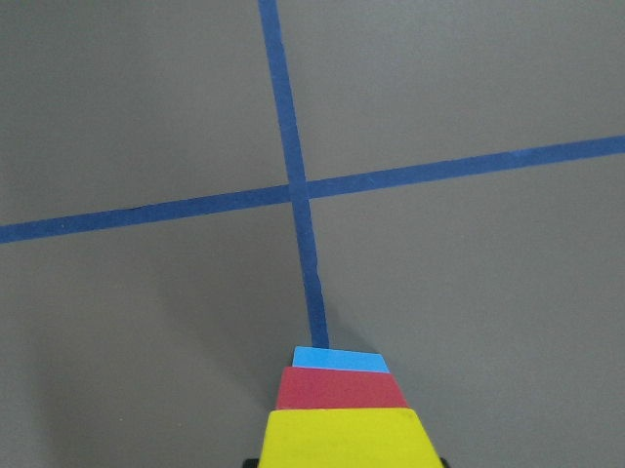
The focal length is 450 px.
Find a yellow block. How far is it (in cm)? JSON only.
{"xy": [363, 438], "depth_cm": 14.7}
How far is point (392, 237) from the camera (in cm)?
25.8
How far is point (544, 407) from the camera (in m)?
0.261
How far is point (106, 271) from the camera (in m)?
0.261
